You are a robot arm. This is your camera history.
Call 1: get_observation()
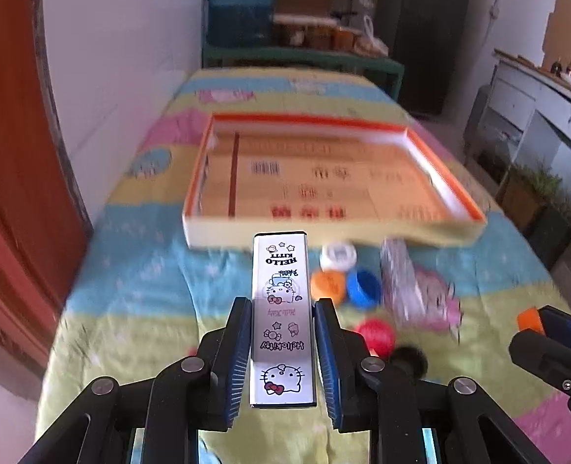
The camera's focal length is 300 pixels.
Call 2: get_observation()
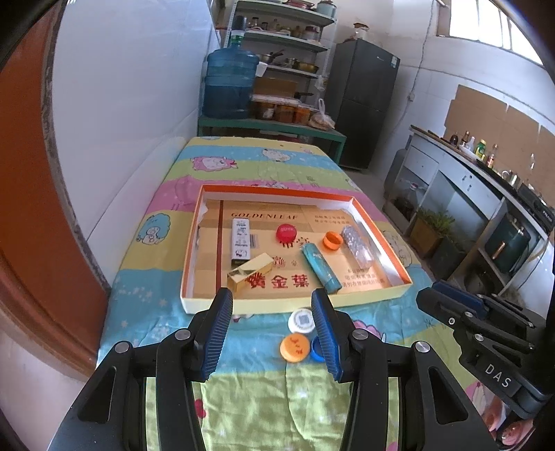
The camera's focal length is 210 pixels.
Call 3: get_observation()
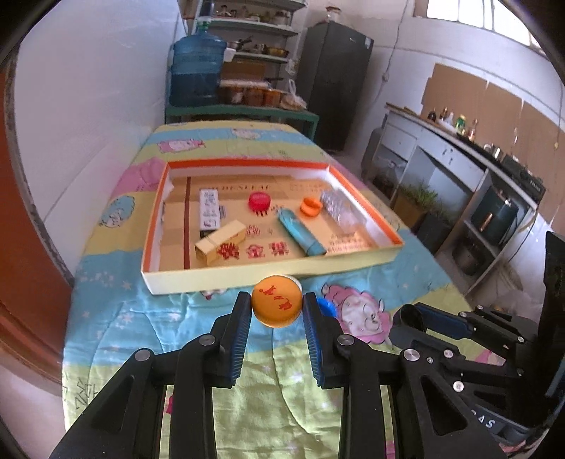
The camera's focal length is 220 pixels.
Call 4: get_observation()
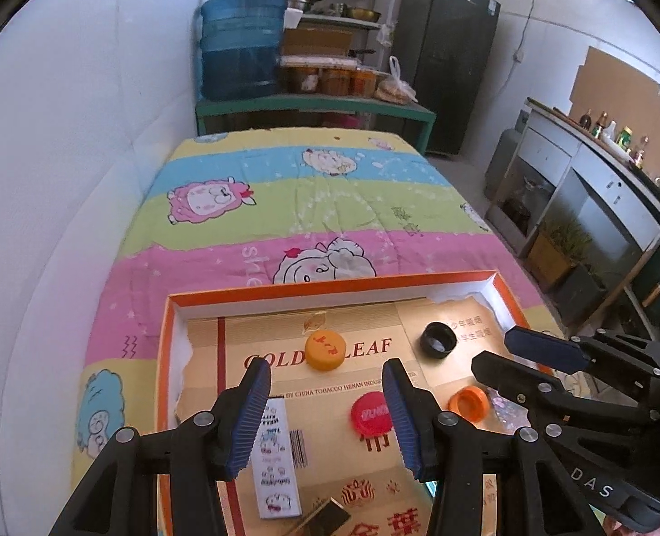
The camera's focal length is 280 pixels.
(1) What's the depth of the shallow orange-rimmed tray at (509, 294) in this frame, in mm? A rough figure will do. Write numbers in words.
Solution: two hundred thirty-two millimetres
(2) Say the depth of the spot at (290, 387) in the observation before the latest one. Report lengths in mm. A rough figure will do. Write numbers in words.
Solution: one hundred forty-two millimetres
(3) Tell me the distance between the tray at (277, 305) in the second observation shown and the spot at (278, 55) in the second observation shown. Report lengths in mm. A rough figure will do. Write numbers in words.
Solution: two thousand two hundred eighty-six millimetres
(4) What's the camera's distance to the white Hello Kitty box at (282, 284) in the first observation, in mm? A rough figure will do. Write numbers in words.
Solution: one hundred twenty-six millimetres
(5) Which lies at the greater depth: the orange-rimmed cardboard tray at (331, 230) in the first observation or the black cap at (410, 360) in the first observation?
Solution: the orange-rimmed cardboard tray
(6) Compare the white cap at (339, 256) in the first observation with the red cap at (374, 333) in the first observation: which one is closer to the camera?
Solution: the red cap
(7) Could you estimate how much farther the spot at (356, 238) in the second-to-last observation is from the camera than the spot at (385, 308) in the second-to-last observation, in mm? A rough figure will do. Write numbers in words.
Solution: eighty-one millimetres
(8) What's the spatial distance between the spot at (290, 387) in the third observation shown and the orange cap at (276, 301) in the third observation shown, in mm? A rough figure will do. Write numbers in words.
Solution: eighty-three millimetres
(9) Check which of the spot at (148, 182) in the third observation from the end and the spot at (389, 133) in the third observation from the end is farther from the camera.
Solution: the spot at (389, 133) in the third observation from the end
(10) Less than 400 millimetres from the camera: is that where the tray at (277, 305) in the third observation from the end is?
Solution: yes
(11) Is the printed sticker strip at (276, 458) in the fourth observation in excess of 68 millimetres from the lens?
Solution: yes
